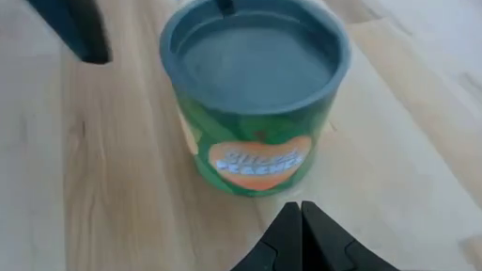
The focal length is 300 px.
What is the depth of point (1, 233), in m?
0.126
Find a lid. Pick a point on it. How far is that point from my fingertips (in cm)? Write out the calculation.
Where the fingertips would meet: at (292, 218), depth ≈ 10.9 cm
Lid: at (256, 59), depth ≈ 10.9 cm
Ahead = object depth - fingertip depth = 10.9 - 10.9 = 0.0 cm
Right of the fingertips ≈ -1.3 cm
Down from the fingertips ≈ -5.7 cm
Straight-line distance = √(ahead² + right² + down²) = √(0.0² + (-1.3)² + (-5.7)²) = 5.8 cm
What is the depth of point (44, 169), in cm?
14.3
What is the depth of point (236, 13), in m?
0.117
